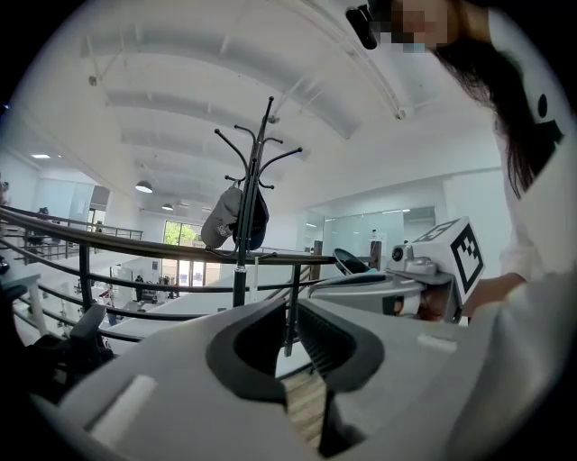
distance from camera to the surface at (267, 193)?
~5.168 metres
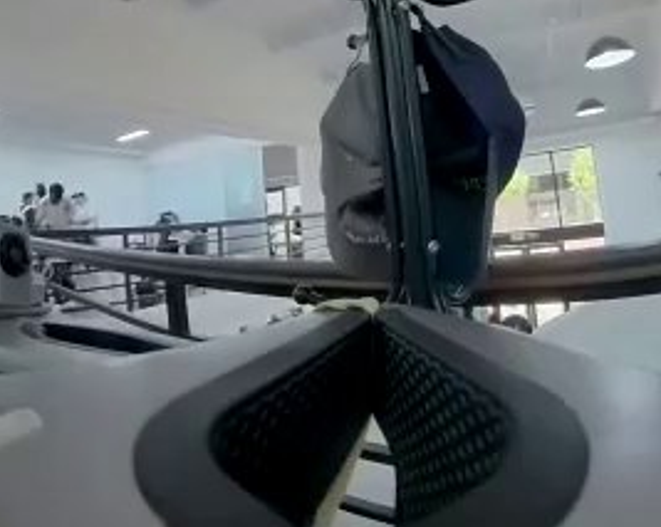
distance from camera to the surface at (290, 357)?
~0.090 metres
